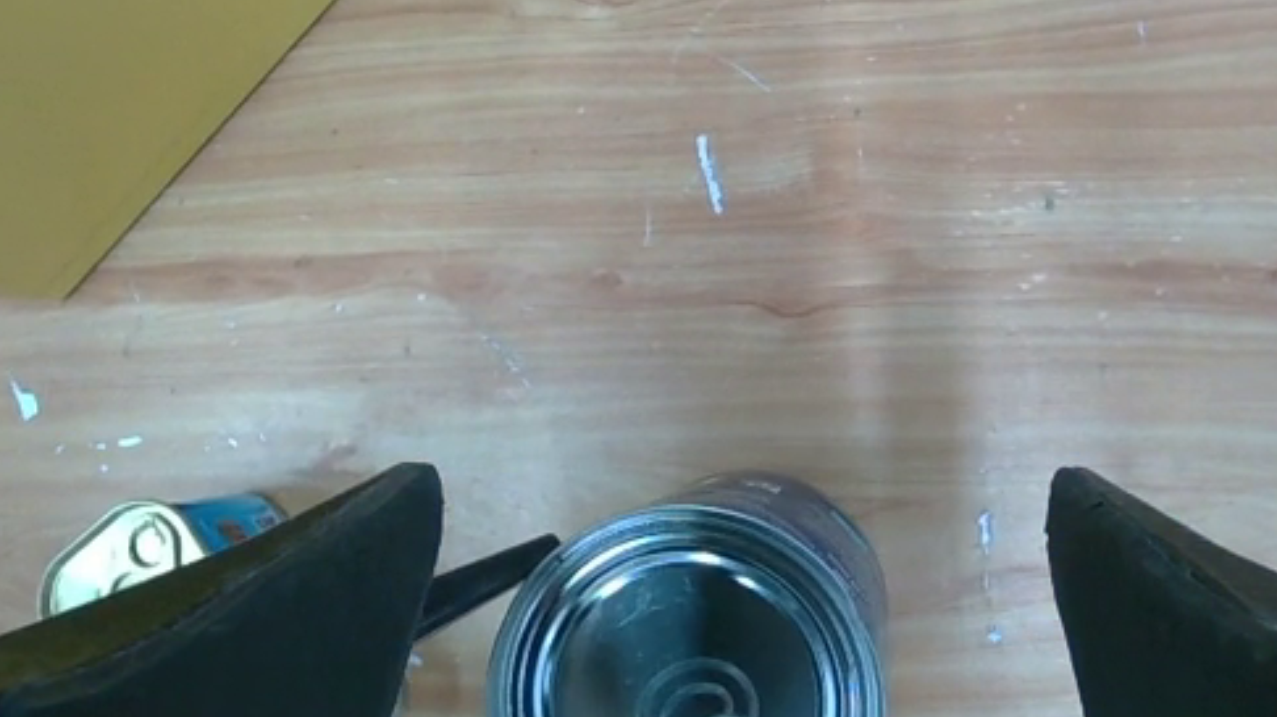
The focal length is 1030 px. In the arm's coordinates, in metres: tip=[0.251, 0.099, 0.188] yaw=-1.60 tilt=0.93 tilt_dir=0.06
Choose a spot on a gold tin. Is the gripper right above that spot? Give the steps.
Gold tin: pixel (122, 555)
Spot straight below the gripper: (825, 456)
Error right in the picture ≈ -0.201 m
Error up in the picture ≈ -0.030 m
Picture right, in the arm's axes = (cos(yaw), sin(yaw)) = (cos(-1.60), sin(-1.60)) = (-0.029, -1.000)
Picture up, in the arm's axes = (-sin(yaw), cos(yaw)) = (1.000, -0.029)
Move = error right × picture right + error up × picture up = -0.201 × (-0.029, -1.000) + (-0.030) × (1.000, -0.029) = (-0.024, 0.202) m
Target = tip + move = (0.251, 0.099) + (-0.024, 0.202) = (0.227, 0.301) m
Distance to move = √((-0.024)² + 0.202²) = 0.203 m
Lined up (within 0.02 m)? 0.203 ≥ 0.02, so no
